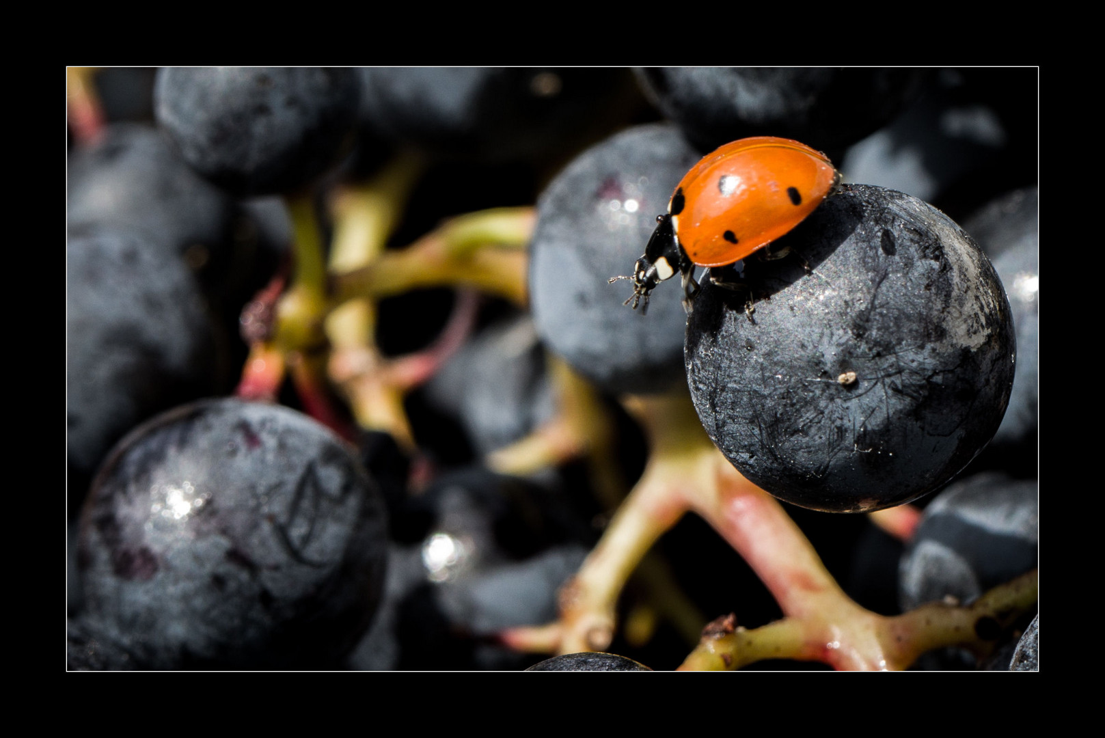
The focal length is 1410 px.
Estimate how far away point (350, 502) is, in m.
0.072
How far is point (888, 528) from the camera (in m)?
0.079
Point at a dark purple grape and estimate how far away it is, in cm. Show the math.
Position in the image: (854, 356)
Edges: (721, 449), (989, 263)
Size in pixels = sqrt((989 - 721)^2 + (449 - 263)^2) = 326 px
Real size: about 1.2 cm
Distance = focal length * real size / size in pixels = 1410 * 1.2 / 326 = 5.2 cm
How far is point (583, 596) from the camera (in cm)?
7.6
